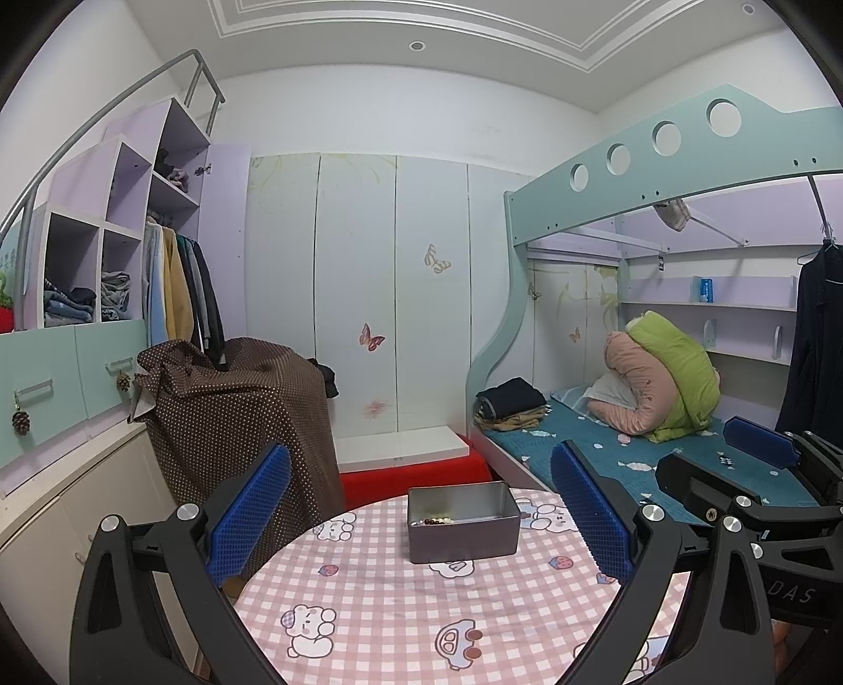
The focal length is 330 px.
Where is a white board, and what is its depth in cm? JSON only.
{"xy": [431, 198], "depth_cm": 160.2}
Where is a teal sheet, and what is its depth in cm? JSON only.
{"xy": [630, 465], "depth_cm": 104.0}
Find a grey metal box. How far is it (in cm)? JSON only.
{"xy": [484, 512], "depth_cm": 46.0}
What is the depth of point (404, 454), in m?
1.411
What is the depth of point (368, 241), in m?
1.555
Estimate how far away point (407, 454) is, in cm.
142.1
